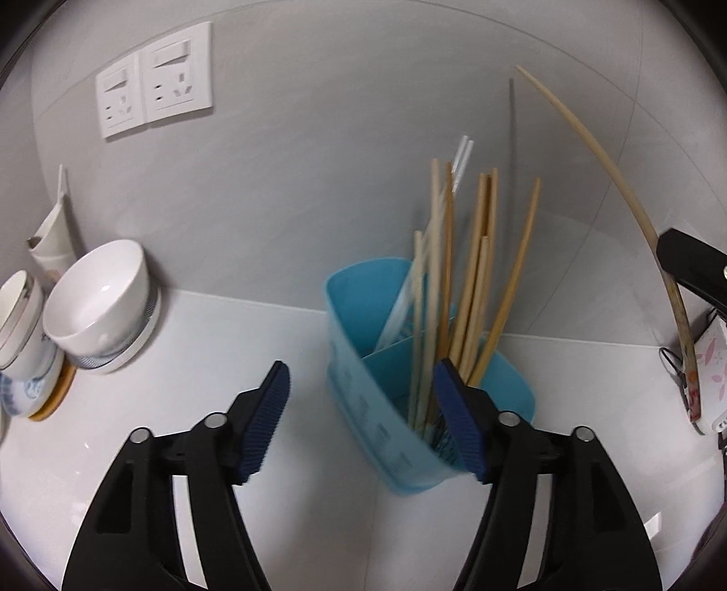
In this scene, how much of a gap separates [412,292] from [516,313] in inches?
7.57

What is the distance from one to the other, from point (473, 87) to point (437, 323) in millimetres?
182

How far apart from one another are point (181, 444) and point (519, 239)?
0.977ft

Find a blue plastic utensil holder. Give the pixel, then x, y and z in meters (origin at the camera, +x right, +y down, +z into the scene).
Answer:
(377, 409), at (0.011, 0.067, 0.157)

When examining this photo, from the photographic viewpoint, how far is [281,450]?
22.2cm

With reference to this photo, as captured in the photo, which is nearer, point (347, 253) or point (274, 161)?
point (274, 161)

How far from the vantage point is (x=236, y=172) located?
22.0 cm

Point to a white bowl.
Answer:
[100,291]

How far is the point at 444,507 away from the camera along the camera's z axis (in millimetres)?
191

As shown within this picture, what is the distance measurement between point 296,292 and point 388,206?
151 millimetres

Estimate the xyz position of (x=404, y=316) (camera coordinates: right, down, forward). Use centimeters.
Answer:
(3.5, 1.4, 21.3)

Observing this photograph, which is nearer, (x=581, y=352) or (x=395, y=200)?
(x=395, y=200)

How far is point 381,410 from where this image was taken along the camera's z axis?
0.152 metres

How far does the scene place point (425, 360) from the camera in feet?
0.573

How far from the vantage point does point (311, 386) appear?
0.273m

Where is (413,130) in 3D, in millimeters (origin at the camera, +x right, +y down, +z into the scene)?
(42, -132, 187)

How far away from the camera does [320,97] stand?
0.566 ft

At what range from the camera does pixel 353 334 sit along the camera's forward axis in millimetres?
239

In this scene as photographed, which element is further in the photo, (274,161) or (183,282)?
(183,282)
